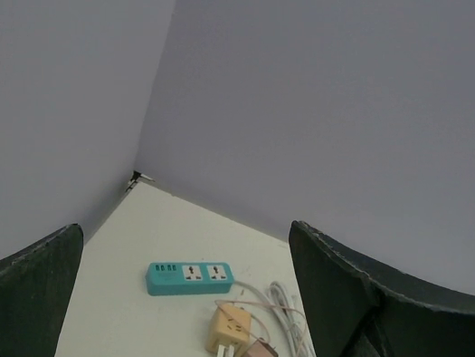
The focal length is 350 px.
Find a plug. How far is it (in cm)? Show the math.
Location: (230, 321)
Opposite edges: (210, 325), (249, 335)
Size in pixels = √((249 − 210)² + (335 − 325)²) = 40 px
Real size ≈ 6.2 cm
Depth = focal length × real size ÷ size in pixels = 350 × 6.2 ÷ 40 = 54.2 cm
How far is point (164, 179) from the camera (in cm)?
89.6
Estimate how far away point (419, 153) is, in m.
0.704
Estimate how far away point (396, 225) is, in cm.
79.0
